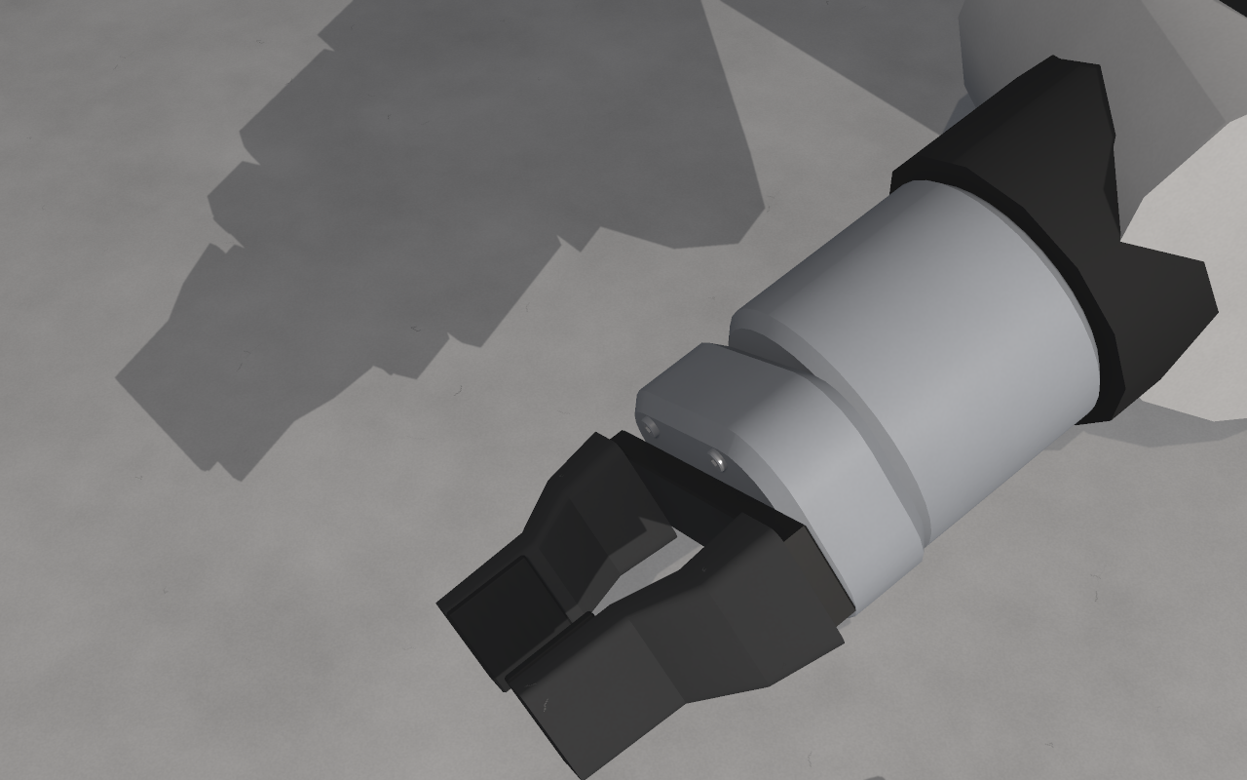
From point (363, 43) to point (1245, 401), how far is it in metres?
0.443

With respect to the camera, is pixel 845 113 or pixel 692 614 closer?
pixel 692 614

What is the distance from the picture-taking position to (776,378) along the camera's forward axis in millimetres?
320

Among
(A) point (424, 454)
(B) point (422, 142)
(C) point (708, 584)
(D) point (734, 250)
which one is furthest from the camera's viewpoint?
(B) point (422, 142)

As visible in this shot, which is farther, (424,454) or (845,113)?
(845,113)

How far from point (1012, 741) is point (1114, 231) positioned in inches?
6.78

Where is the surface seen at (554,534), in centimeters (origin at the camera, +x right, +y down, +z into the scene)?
(-1.5, 3.2, 35.5)

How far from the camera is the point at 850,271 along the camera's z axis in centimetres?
33.0

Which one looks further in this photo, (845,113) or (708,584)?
(845,113)

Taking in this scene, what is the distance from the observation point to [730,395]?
32.6cm

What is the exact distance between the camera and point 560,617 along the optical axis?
1.156 ft

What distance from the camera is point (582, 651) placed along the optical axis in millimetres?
300

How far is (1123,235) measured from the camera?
12.73 inches

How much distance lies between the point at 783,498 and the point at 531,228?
31.3 cm

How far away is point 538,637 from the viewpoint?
351mm

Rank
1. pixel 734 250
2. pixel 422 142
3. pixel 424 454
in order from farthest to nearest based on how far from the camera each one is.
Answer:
1. pixel 422 142
2. pixel 734 250
3. pixel 424 454

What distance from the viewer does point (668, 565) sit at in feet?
1.590

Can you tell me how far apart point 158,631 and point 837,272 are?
0.245 m

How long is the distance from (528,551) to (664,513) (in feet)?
0.118

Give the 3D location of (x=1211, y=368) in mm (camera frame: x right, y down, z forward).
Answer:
(130, -5, 354)

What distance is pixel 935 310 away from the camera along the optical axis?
1.055ft

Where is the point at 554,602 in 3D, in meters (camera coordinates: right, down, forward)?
(-0.015, 0.046, 0.351)
